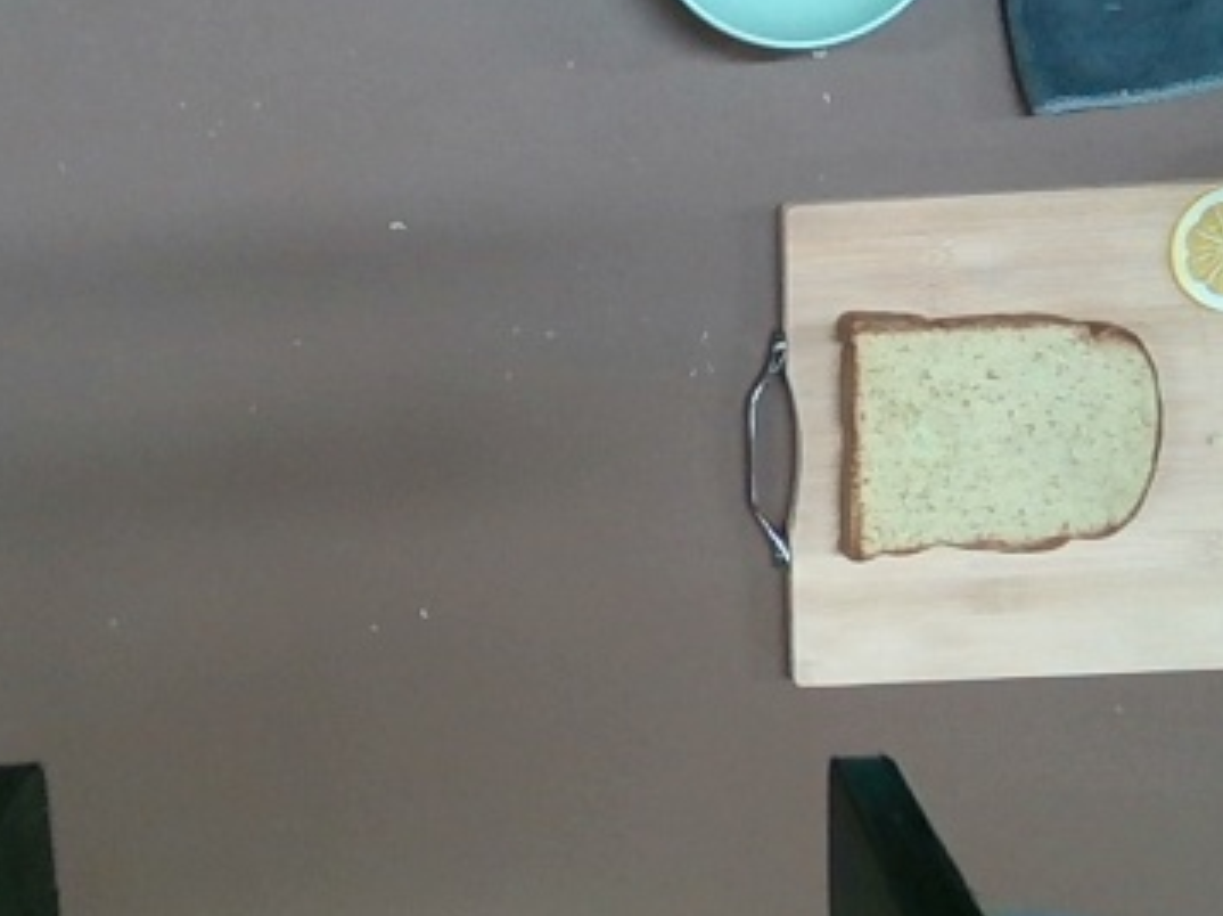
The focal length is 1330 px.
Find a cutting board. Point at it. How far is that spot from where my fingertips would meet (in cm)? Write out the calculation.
Where the fingertips would meet: at (443, 780), depth ≈ 16.4 cm
Cutting board: at (1173, 593), depth ≈ 63.4 cm
Forward = object depth - fingertip depth = 63.4 - 16.4 = 47.0 cm
Right of the fingertips ≈ 32.1 cm
Down from the fingertips ≈ 8.2 cm
Straight-line distance = √(forward² + right² + down²) = √(47.0² + 32.1² + 8.2²) = 57.5 cm
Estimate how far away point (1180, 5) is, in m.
0.590
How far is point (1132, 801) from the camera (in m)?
0.661
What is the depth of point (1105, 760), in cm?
65.7
